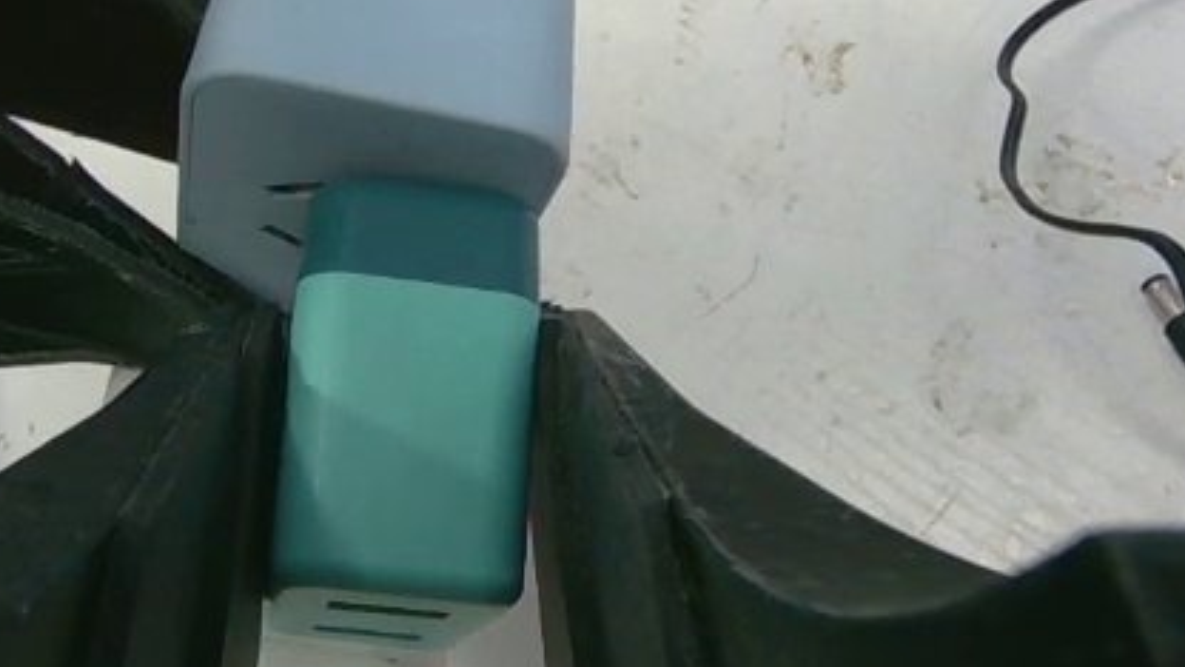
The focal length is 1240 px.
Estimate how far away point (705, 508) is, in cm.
8.3
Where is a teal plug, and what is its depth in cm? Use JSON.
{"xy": [411, 309], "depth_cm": 13.1}
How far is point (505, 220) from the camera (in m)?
0.137
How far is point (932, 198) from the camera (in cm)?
26.6
